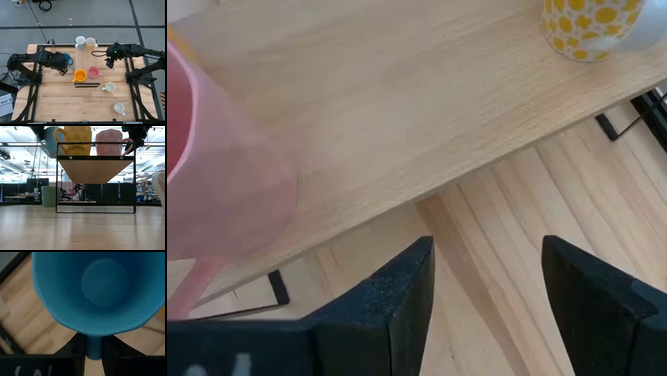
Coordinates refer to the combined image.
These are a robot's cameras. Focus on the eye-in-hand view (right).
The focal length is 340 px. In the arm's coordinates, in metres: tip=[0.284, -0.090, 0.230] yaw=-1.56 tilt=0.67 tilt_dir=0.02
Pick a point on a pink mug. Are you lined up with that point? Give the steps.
Pink mug: pixel (192, 157)
Where the gripper would land if lowered vertically: (474, 281)
Offset right in the picture ≈ -0.103 m
Offset up in the picture ≈ 0.029 m
Picture right, in the arm's axes = (cos(yaw), sin(yaw)) = (cos(-1.56), sin(-1.56)) = (0.011, -1.000)
Picture up, in the arm's axes = (-sin(yaw), cos(yaw)) = (1.000, 0.011)
Move = offset right · picture right + offset up · picture up = -0.103 · (0.011, -1.000) + 0.029 · (1.000, 0.011) = (0.028, 0.103) m
New position = tip + move = (0.284, -0.090) + (0.028, 0.103) = (0.312, 0.013) m
Length of the move = √(0.028² + 0.103²) = 0.107 m
Lined up (within 0.02 m)? 0.107 ≥ 0.02, so no
